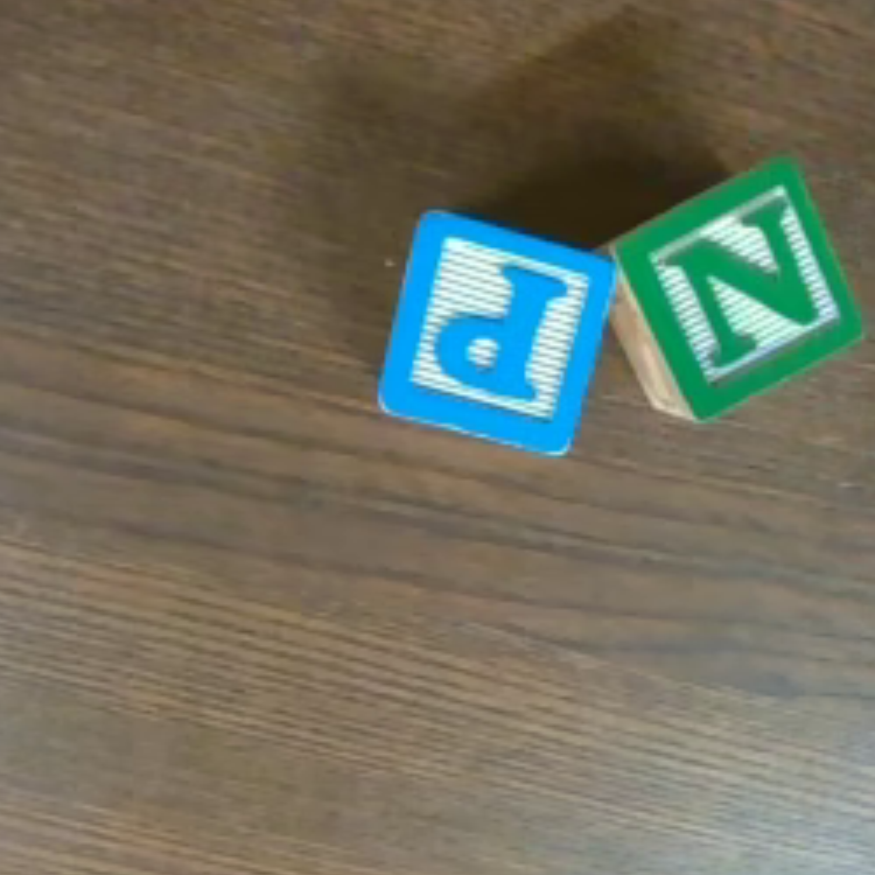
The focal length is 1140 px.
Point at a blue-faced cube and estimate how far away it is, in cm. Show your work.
Pixel: (505, 295)
Opposite edges: (470, 432), (522, 235)
Apparent size = √((522 − 470)² + (432 − 235)²) = 204 px
Actual size ≈ 3.0 cm
Depth = focal length × actual size / apparent size = 1140 × 3.0 / 204 = 16.8 cm
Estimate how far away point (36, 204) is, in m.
0.186
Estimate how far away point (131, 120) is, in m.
0.185
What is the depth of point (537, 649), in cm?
21.1
